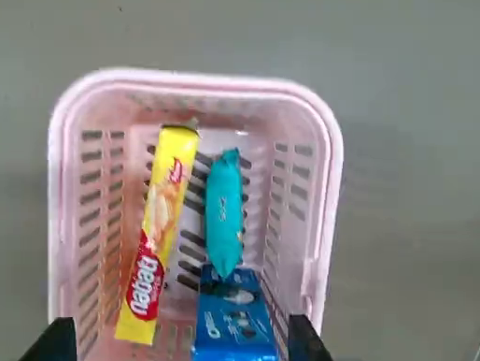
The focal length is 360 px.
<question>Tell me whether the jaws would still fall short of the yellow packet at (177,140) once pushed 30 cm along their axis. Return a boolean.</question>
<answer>False</answer>
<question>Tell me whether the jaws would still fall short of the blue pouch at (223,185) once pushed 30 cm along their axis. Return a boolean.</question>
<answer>False</answer>
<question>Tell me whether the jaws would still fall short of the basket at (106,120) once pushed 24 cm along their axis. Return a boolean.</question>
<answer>False</answer>
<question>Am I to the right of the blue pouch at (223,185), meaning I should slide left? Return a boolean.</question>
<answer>False</answer>
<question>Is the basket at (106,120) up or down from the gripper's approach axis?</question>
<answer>In the tool frame, pointing straight at the basket at (106,120) requires the gripper to move up.</answer>
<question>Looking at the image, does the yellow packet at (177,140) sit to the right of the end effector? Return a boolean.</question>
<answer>False</answer>
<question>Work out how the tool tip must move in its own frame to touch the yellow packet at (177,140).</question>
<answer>The hand-frame displacement from the fingertips to the yellow packet at (177,140) is 0.6 in left, 3.1 in up and 6.0 in forward.</answer>
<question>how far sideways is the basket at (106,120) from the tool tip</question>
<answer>Compared with the fingertips, the basket at (106,120) sits off to the side by 3.0 in left.</answer>
